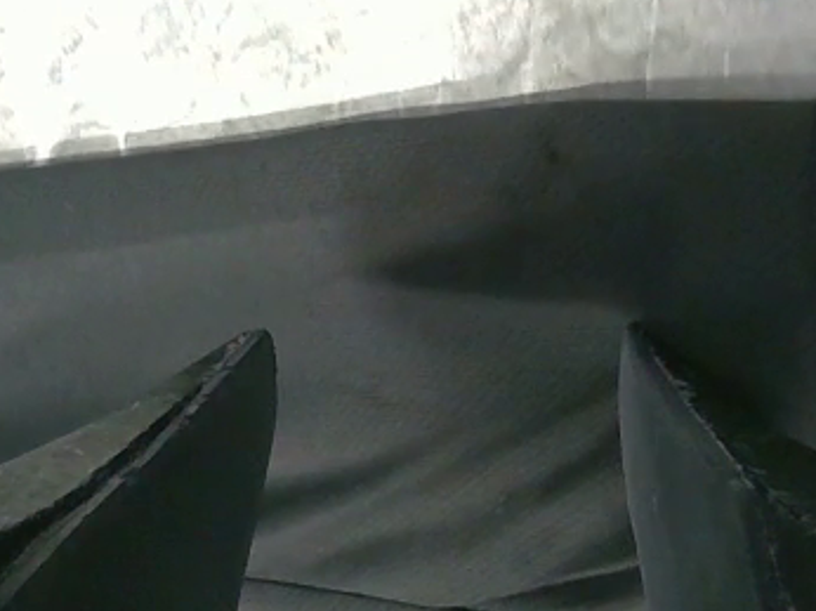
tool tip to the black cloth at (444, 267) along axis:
0.015 m.
